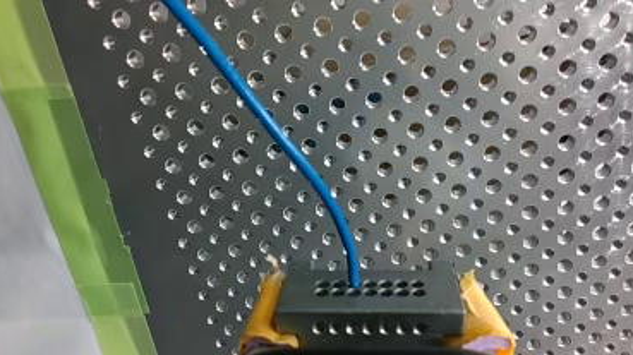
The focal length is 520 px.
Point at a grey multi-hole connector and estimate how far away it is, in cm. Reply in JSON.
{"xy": [403, 311], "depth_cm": 11.0}
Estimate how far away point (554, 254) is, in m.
0.32
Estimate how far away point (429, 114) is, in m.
0.28
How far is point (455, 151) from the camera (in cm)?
29.2
